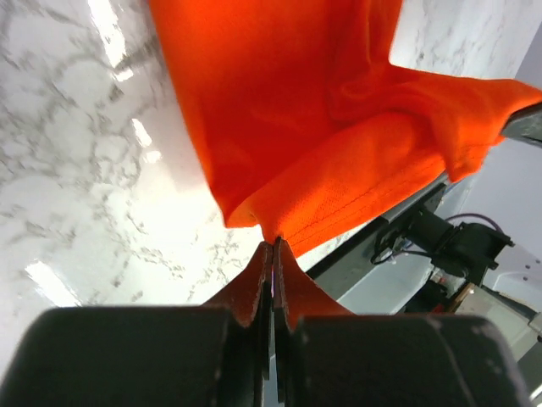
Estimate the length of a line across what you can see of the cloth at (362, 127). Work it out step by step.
Physical size: about 17.8 cm
Edge pixels: (187, 127), (501, 127)
Size in pixels = 501 - 187 = 314 px
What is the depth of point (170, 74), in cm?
16.9
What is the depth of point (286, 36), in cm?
19.9
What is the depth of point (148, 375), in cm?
3.0
